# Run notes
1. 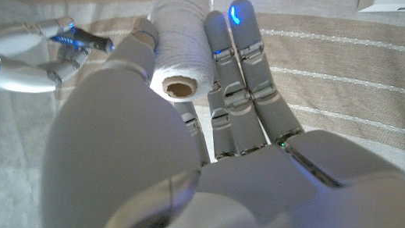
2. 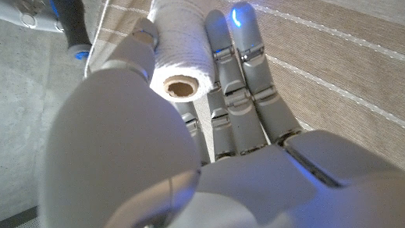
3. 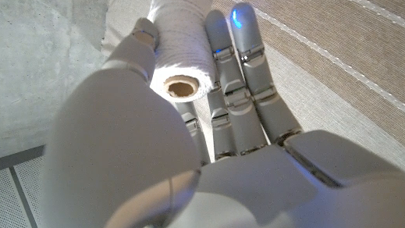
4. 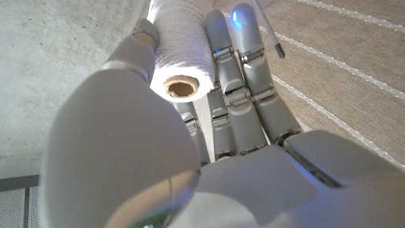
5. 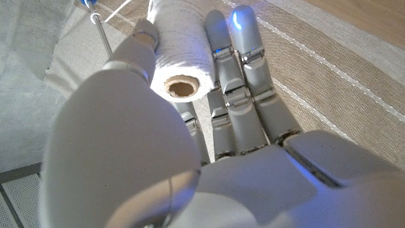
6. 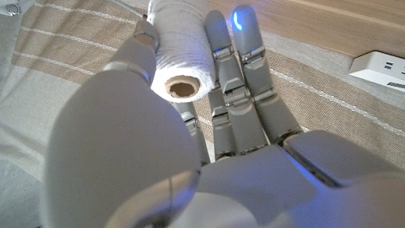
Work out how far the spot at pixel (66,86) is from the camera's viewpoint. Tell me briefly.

0.689 m or so.

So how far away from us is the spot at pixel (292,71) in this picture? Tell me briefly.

0.536 m or so.

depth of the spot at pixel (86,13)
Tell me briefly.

I'd estimate 0.669 m.

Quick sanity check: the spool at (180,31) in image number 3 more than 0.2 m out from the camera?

No.

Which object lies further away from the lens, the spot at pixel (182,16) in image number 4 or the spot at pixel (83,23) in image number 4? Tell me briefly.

The spot at pixel (83,23) in image number 4 is deeper.

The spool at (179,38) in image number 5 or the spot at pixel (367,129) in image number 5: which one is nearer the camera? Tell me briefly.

Going with the spool at (179,38) in image number 5.

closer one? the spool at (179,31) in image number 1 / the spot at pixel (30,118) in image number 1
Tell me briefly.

It's the spool at (179,31) in image number 1.

